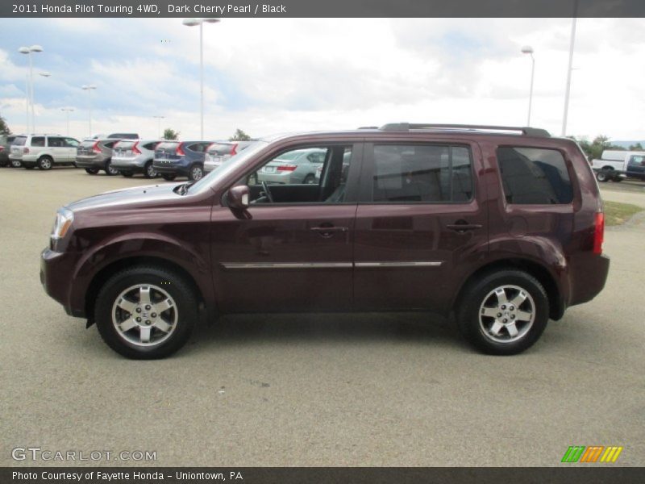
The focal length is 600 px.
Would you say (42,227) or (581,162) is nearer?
(581,162)

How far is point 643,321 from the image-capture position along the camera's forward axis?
19.6 ft

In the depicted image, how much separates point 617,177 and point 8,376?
38906 mm

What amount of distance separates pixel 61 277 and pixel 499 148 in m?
3.60

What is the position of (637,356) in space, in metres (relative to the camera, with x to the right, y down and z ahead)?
(2.59, 0.94, 4.96)

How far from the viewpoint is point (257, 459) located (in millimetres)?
3193

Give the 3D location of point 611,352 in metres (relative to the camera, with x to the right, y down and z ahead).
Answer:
(2.43, 0.92, 5.07)

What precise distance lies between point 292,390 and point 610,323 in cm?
351

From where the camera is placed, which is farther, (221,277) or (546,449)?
(221,277)

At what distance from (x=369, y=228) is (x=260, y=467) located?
2.14 m

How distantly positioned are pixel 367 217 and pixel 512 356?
165 cm

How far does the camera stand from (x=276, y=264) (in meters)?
4.65

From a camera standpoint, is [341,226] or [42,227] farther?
[42,227]

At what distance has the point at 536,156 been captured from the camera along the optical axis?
4.98 m

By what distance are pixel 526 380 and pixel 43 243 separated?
7.86 metres

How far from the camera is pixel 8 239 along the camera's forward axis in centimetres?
977

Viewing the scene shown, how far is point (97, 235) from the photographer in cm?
453

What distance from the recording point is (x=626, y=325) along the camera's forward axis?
583cm

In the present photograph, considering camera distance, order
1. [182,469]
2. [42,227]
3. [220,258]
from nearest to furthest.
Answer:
1. [182,469]
2. [220,258]
3. [42,227]

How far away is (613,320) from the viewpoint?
5.99 meters

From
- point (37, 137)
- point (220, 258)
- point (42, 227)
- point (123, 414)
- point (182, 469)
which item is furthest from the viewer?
point (37, 137)

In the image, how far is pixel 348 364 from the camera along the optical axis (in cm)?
463

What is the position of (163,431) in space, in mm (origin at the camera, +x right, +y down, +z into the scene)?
(-916, 1092, 3471)
